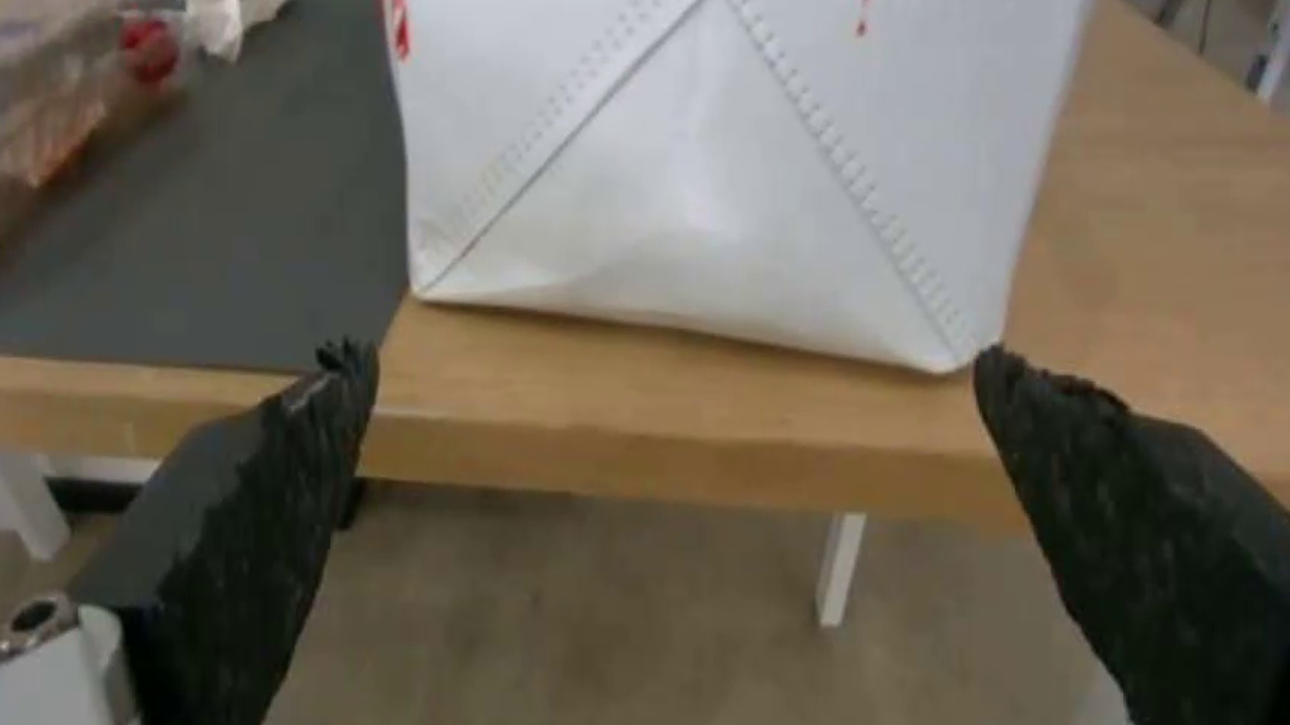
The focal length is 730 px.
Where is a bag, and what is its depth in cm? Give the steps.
Pixel: (732, 78)
Endpoints: (400, 100), (1060, 100)
Size in pixels = 1060 - 400 = 660 px
True size: about 20.2 cm
Depth = focal length * true size / size in pixels = 730 * 20.2 / 660 = 22.3 cm
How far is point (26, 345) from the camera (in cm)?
25.9
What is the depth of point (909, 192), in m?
0.215
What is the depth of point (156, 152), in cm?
35.8
